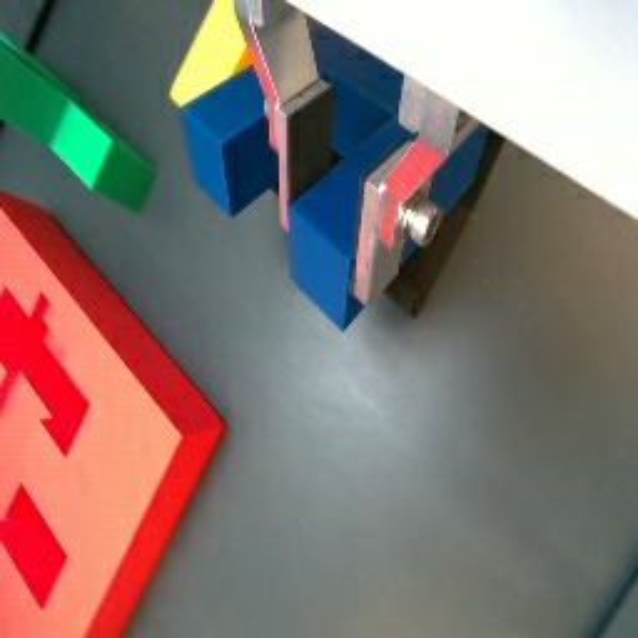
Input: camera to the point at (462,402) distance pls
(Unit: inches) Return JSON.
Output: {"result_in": 9.1}
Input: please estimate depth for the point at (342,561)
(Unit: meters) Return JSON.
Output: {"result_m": 0.246}
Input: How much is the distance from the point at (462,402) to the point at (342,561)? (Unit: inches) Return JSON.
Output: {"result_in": 4.2}
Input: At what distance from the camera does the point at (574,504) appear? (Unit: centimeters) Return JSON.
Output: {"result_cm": 21.0}
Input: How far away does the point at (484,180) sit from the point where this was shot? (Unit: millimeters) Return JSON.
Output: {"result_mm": 216}
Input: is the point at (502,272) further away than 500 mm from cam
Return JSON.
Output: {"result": false}
